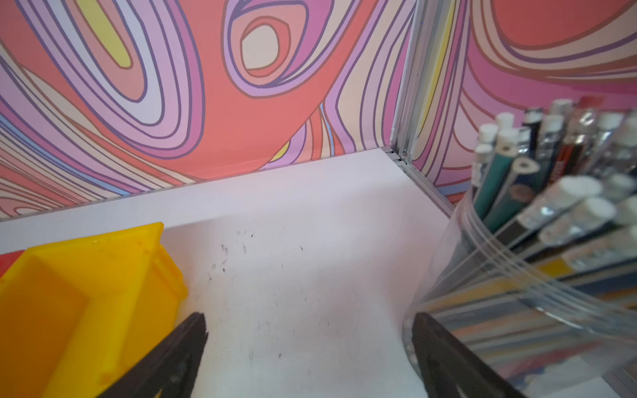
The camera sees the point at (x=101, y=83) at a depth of 32.9 centimetres.
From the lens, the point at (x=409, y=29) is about 38.7 centimetres away.
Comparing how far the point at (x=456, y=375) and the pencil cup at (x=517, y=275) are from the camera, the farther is the pencil cup at (x=517, y=275).
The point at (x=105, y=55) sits 31.1 centimetres from the camera.
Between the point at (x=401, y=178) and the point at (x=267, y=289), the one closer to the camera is the point at (x=267, y=289).
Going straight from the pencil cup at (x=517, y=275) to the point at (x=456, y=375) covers 5.2 centimetres.
